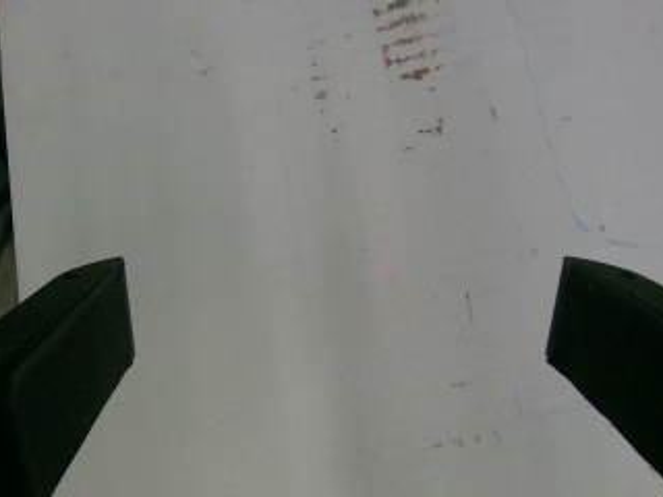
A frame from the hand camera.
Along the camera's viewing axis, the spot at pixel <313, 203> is 244 mm out.
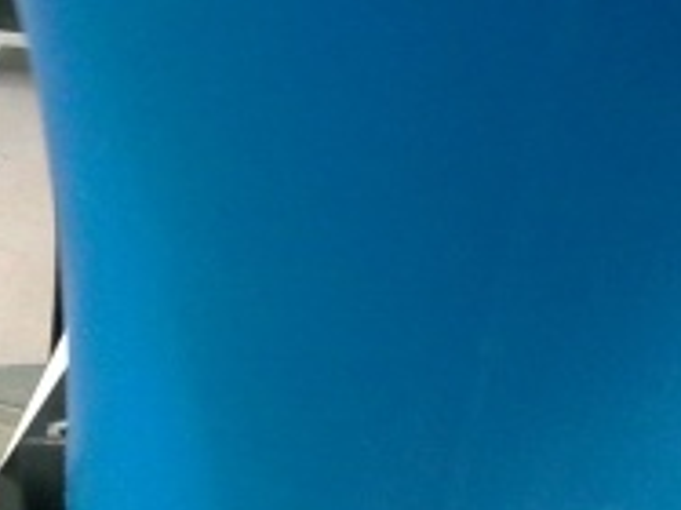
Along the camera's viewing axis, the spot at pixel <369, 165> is 42 mm out.
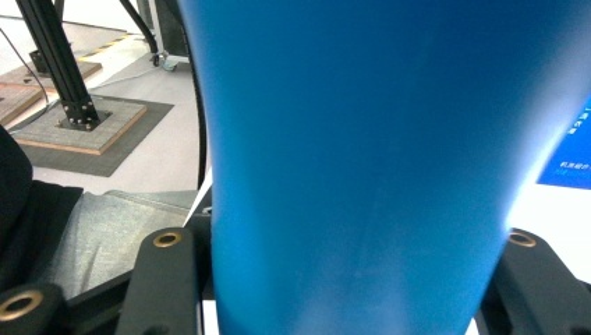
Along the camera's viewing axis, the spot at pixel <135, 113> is 1562 mm out.
